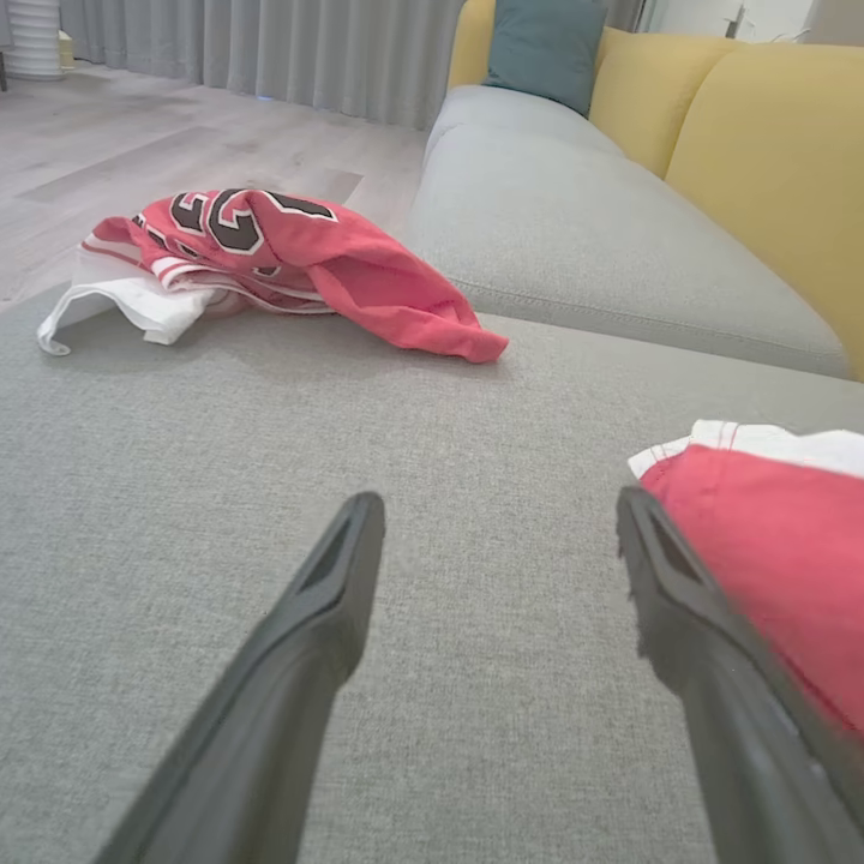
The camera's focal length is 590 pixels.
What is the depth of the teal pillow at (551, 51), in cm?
247.5
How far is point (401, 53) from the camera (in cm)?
319.5
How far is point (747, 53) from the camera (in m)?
1.27
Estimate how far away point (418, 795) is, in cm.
16.9
